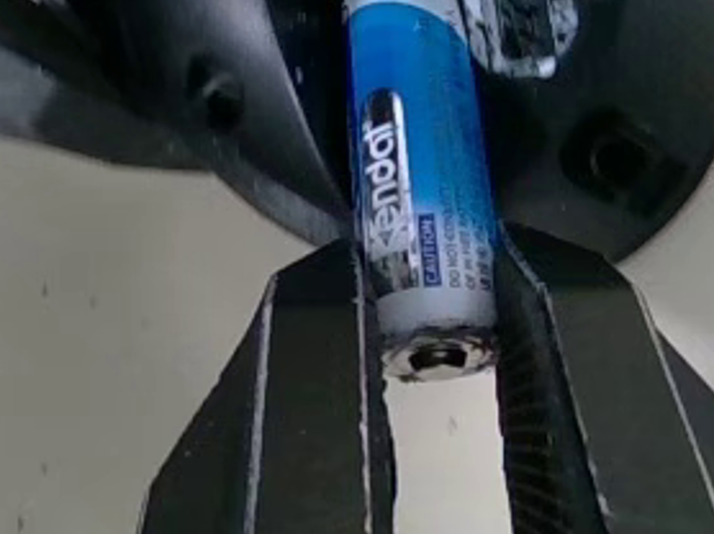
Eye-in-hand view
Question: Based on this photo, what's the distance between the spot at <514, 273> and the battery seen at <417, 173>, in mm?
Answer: 14 mm

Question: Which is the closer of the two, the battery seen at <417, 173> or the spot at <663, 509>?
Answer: the spot at <663, 509>

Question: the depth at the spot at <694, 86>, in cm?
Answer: 10.6 cm

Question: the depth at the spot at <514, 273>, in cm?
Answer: 9.1 cm

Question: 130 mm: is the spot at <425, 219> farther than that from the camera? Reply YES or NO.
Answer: NO

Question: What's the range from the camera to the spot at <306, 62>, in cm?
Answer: 10.5 cm

